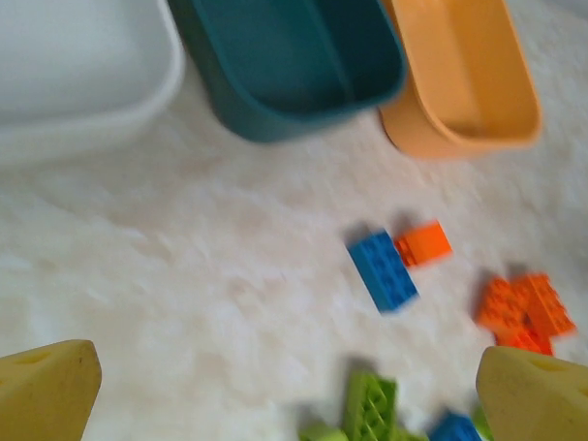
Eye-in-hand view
As seen in the photo, which lies farther from the camera: the point at (x=45, y=358) or the teal tub at (x=285, y=58)? Answer in a sentence.
Between the teal tub at (x=285, y=58) and the point at (x=45, y=358), the one that lies farther from the camera is the teal tub at (x=285, y=58).
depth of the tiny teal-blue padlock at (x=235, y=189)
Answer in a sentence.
I don't see a tiny teal-blue padlock.
At which pixel can you see the orange tub, and how far away, in cm?
(x=466, y=77), 44.1 centimetres
Is it the case that the point at (x=54, y=230) lies farther from the camera than the orange brick at (x=423, y=243)? Write 1 for yes and 0 for no.
0
Is there a blue brick in this image? Write 1 for yes and 0 for no.
1
